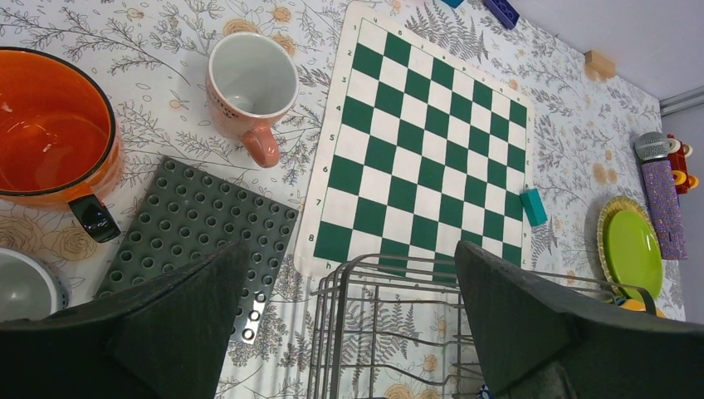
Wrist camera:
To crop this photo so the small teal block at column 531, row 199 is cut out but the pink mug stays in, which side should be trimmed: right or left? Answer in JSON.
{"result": "right"}
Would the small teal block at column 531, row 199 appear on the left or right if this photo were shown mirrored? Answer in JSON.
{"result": "left"}
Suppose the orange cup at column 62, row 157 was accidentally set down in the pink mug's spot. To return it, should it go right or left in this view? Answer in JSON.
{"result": "left"}
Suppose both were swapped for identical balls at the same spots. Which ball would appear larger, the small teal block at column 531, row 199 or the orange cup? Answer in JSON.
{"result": "the orange cup"}
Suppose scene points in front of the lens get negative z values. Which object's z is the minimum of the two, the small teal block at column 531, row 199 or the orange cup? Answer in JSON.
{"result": "the small teal block"}
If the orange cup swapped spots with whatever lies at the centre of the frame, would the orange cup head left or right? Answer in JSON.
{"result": "right"}
